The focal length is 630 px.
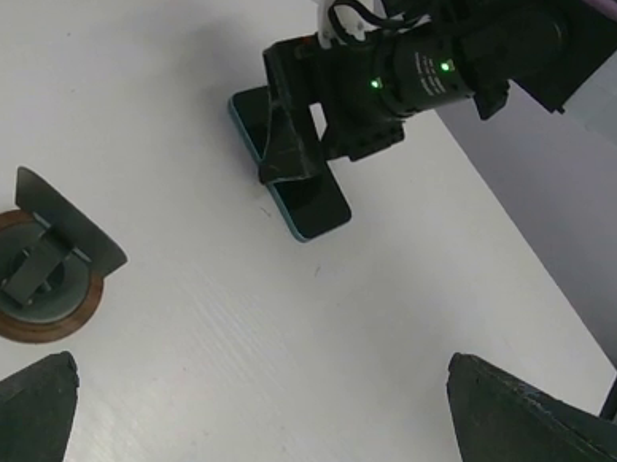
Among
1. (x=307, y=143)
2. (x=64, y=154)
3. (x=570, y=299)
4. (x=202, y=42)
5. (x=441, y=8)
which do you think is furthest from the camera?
(x=570, y=299)

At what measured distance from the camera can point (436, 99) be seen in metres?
0.432

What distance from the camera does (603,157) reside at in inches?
28.11

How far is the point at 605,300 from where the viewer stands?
794 millimetres

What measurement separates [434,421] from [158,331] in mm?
276

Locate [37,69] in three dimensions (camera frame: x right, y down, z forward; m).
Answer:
(-0.205, -0.122, 0.470)

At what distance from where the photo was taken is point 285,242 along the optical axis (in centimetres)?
54.5

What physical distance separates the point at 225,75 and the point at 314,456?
342 mm

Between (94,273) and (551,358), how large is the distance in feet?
1.679

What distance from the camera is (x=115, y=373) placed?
16.40 inches

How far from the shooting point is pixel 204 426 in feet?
1.441

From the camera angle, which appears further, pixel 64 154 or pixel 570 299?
pixel 570 299

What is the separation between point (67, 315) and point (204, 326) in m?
0.106

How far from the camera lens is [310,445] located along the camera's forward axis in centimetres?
48.5

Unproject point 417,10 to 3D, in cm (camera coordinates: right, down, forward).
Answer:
(6.7, -13.7, 41.1)

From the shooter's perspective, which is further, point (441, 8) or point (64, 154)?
point (64, 154)

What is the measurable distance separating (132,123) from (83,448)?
0.255 m

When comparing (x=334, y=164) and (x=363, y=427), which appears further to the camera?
(x=334, y=164)

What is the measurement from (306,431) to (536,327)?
339 millimetres

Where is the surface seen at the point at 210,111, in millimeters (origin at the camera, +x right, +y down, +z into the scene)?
(-86, -103, 552)

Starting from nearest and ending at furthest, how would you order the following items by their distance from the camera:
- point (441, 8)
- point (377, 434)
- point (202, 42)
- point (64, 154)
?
1. point (441, 8)
2. point (64, 154)
3. point (377, 434)
4. point (202, 42)

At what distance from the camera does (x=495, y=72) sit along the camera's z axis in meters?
0.386

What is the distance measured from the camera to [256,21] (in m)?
0.626
